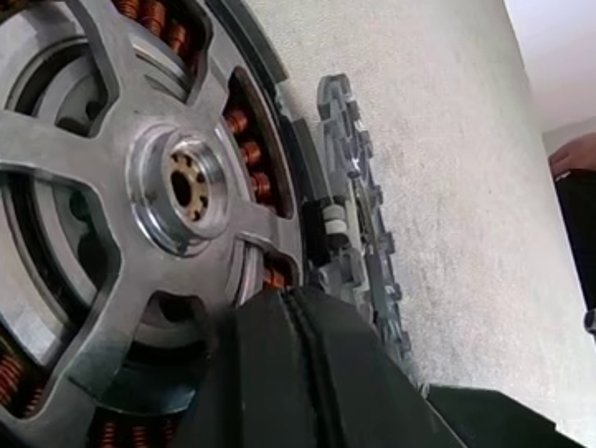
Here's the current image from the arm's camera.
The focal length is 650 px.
Nearer to camera: the point at x=141, y=27, or the point at x=487, y=371?
Answer:
The point at x=141, y=27.
Please estimate how far the point at x=151, y=133 lies from the point at x=141, y=27.
Answer:
~2.3 cm.
How far from the camera would you say the spoked rotor @ x=104, y=100 is?
Answer:
~10.3 cm.
Find the distance between the point at x=151, y=133 and the camera.
Answer:
~10.0 cm.
